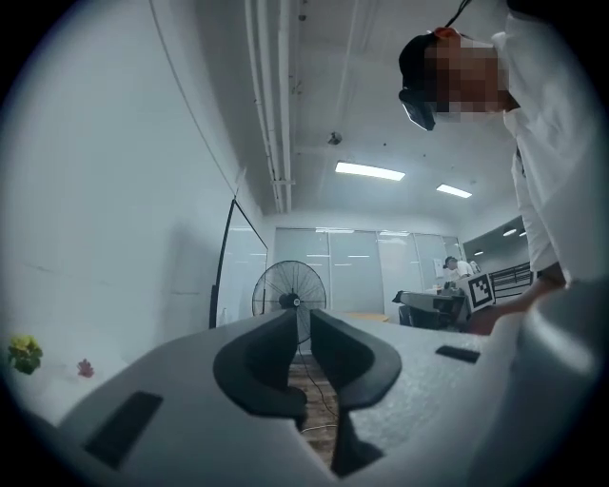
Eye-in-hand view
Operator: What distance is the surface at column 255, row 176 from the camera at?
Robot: Looks like 92.6 inches.
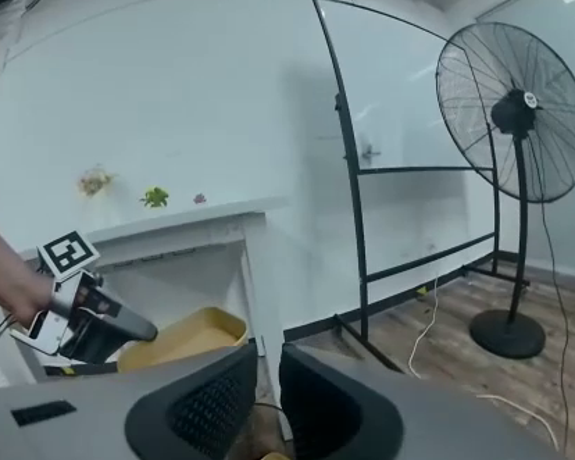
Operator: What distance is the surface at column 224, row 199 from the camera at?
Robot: Looks like 37.6 inches.
